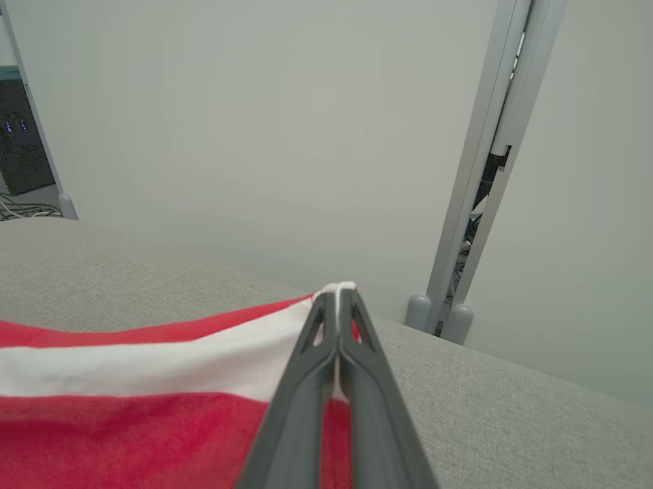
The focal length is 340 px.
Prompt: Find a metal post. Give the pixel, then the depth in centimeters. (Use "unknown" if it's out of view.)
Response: [471, 163], 48.0 centimeters

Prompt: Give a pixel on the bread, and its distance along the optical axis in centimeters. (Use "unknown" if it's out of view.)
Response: unknown

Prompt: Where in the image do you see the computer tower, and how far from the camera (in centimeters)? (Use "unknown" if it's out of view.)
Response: [10, 136], 133.9 centimeters

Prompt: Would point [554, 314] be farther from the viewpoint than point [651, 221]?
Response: Yes.

